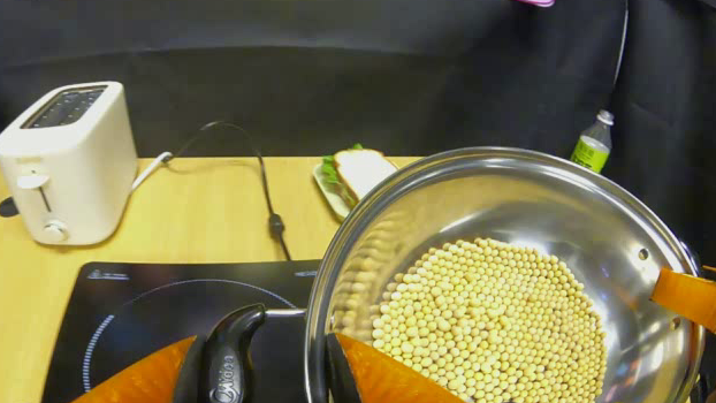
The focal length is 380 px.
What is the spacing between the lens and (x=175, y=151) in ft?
2.018

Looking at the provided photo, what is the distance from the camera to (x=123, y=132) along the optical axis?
41.8 cm

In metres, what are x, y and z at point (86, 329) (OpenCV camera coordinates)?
(-0.212, 0.126, 0.223)

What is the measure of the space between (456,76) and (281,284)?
0.603 metres

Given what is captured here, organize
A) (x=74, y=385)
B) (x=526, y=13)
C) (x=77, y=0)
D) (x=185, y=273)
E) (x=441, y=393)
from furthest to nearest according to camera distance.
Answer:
(x=526, y=13), (x=77, y=0), (x=185, y=273), (x=74, y=385), (x=441, y=393)

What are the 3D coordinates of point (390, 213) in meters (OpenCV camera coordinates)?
(0.018, 0.007, 0.194)

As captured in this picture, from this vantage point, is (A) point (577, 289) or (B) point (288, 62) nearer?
(A) point (577, 289)

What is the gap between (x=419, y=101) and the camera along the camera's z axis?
28.44 inches

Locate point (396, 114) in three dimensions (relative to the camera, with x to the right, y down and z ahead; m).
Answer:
(0.083, -0.198, 0.729)

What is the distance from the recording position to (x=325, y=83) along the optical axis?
2.106 ft

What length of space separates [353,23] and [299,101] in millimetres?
195

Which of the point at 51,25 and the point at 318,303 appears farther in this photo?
the point at 51,25

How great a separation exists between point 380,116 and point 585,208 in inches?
21.44

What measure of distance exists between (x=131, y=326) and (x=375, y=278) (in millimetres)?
203

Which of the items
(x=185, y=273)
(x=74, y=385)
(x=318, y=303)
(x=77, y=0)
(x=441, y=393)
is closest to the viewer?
(x=441, y=393)

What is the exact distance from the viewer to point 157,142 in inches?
23.34

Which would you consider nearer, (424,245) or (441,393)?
(441,393)

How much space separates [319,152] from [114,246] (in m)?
0.459

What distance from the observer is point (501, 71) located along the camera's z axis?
0.708 metres

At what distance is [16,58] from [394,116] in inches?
29.30

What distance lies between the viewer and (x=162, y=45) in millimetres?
496

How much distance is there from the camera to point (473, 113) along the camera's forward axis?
2.453 feet

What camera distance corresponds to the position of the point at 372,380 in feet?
0.340
